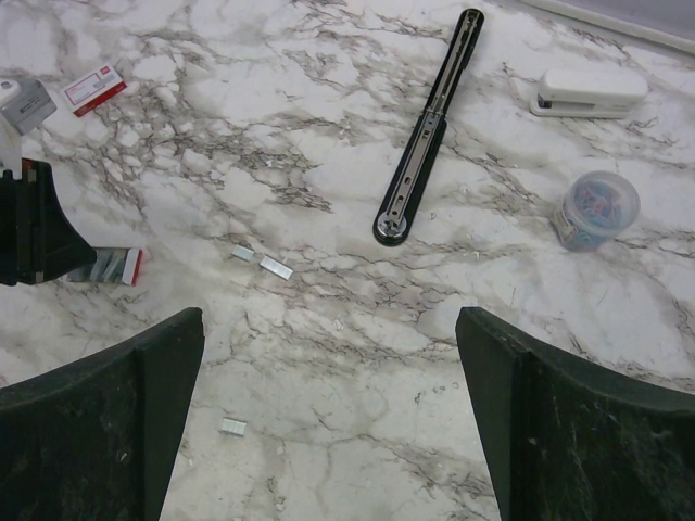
Question: Which is farther out, the stapler near x=568, y=92 or the small box near x=102, y=84?
Answer: small box

